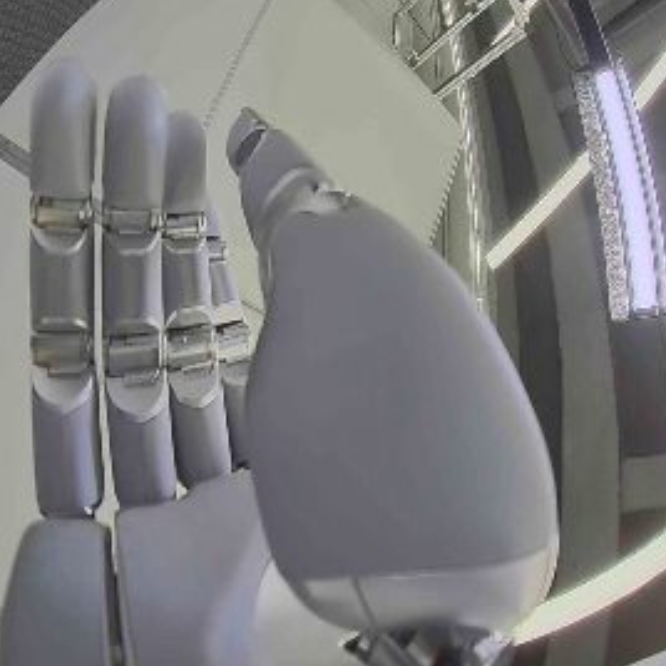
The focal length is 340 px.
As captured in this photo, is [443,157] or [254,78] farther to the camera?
[443,157]

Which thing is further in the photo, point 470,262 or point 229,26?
point 470,262

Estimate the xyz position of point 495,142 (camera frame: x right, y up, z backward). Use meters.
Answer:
(1.455, 1.256, -2.553)

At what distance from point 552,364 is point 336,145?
1804 millimetres

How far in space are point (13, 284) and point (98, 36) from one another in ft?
2.28

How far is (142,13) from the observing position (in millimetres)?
772

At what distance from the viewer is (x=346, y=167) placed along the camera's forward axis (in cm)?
118.9

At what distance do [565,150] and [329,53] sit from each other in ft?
7.27

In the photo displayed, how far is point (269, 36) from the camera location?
0.98 meters

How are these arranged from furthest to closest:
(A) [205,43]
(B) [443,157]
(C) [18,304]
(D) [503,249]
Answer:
(D) [503,249] > (B) [443,157] > (A) [205,43] > (C) [18,304]

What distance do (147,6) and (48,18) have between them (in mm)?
926

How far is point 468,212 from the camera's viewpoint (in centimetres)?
224.9

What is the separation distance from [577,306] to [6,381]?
9.347ft

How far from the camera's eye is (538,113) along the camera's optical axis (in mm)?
2367

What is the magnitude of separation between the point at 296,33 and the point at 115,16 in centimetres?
65.5

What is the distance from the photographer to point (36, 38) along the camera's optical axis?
0.18 meters

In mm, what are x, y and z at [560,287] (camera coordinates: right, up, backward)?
(1593, 199, -2069)

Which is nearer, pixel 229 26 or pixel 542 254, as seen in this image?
pixel 229 26

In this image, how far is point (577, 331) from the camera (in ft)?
6.15

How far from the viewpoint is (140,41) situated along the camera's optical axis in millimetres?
793

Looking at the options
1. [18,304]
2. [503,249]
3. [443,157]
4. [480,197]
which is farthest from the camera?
[480,197]

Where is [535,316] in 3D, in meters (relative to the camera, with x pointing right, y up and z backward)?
(1.446, 0.049, -2.189)

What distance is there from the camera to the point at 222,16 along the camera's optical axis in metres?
0.90
